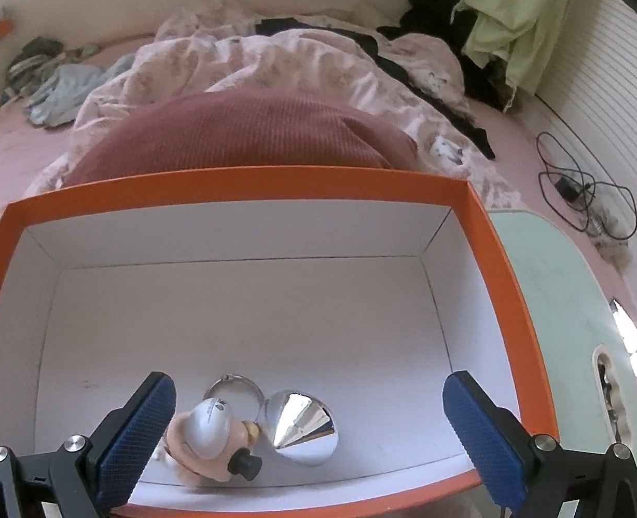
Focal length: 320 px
(1) What's the distance between the spot at x=421, y=161 and the box at x=232, y=319 (m)?
Solution: about 0.321 meters
(2) How far away from the viewer does the box at x=232, y=319 sit (m)?
Solution: about 0.152 meters
(3) Give the depth of the spot at x=414, y=501 relative to the camera. I need it in m.
Solution: about 0.066 meters
(4) I'd like to know the distance between the spot at x=453, y=141 and the spot at x=283, y=491. I need it in m.
Solution: about 0.492 meters
